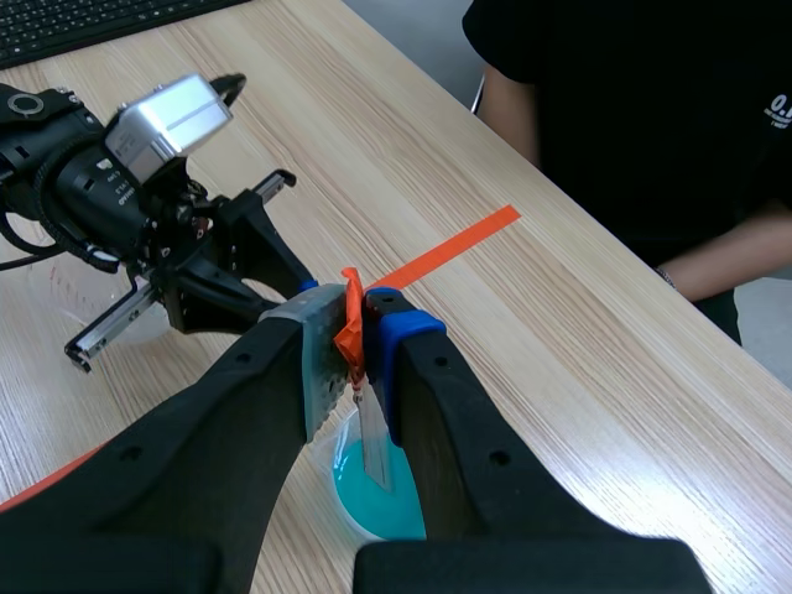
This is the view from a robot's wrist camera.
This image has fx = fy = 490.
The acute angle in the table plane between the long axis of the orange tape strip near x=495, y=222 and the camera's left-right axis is 35 degrees.
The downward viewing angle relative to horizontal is 61 degrees.
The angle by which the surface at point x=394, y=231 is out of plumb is 90 degrees.
